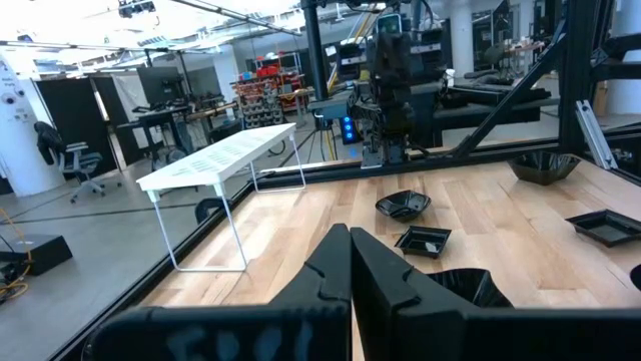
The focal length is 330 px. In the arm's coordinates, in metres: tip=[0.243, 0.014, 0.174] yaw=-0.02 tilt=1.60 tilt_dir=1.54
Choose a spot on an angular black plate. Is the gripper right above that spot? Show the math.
Angular black plate: at (424, 240)
Going straight down, the gripper lands: below the image
Offset right in the image ~ 0.093 m
Offset up in the image ~ 0.288 m
Image right, in the arm's axes = (cos(yaw), sin(yaw)) = (cos(-0.02), sin(-0.02)) = (1.000, -0.020)
Image up, in the arm's axes = (-sin(yaw), cos(yaw)) = (0.020, 1.000)
Move = offset right * image right + offset up * image up = 0.093 * (1.000, -0.020) + 0.288 * (0.020, 1.000) = (0.099, 0.286) m
Goal = tip + move = (0.243, 0.014) + (0.099, 0.286) = (0.342, 0.300) m
Distance to move = sqrt(0.099**2 + 0.286**2) = 0.303 m
Lined up (within 0.02 m)? 0.303 >= 0.02, so no
